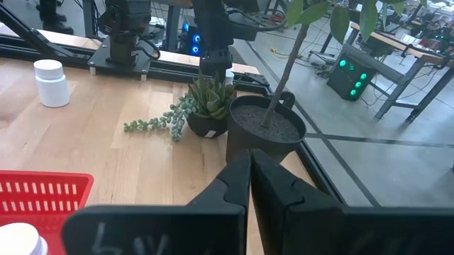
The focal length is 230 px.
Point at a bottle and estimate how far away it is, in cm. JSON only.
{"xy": [50, 75], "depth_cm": 36.2}
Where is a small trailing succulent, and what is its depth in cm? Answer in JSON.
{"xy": [207, 100], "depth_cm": 37.2}
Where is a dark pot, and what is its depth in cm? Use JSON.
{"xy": [242, 140], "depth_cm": 32.3}
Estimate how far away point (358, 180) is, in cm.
187.4
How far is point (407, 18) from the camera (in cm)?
328.3
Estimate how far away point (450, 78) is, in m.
2.896
